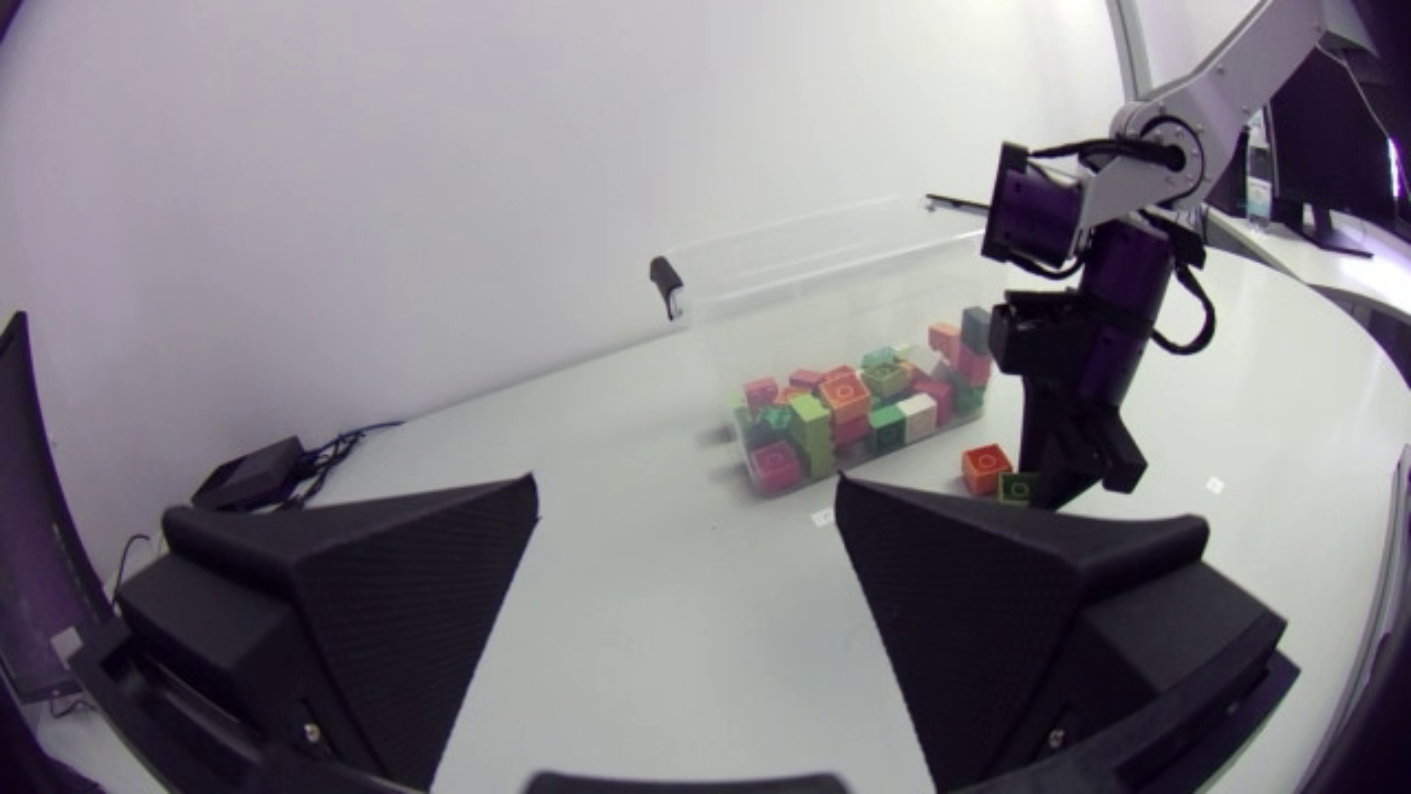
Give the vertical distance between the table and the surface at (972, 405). 0.8 inches
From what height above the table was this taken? 10.6 inches
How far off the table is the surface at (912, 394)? 2.2 inches
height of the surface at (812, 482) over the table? 0.0 inches
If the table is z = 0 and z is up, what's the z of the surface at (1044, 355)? 5.4 inches
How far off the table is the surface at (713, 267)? 6.0 inches
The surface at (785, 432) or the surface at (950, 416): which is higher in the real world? the surface at (785, 432)
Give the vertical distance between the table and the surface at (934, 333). 4.1 inches
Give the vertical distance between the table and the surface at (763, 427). 2.8 inches
